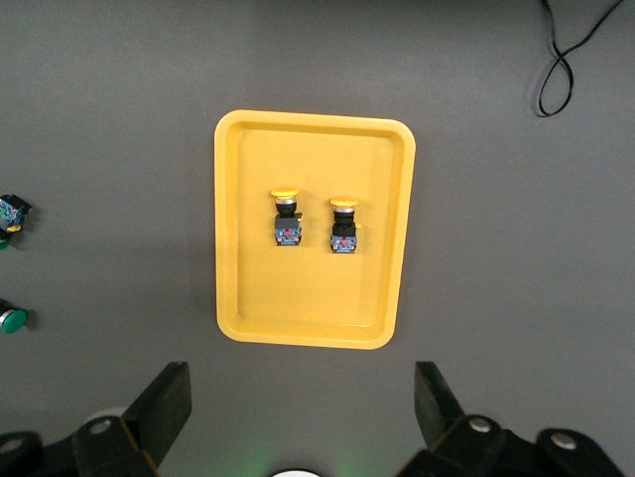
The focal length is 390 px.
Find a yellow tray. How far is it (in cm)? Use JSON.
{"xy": [308, 295], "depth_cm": 58.9}
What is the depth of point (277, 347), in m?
0.615
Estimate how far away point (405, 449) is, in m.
0.657
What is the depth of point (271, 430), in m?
0.655
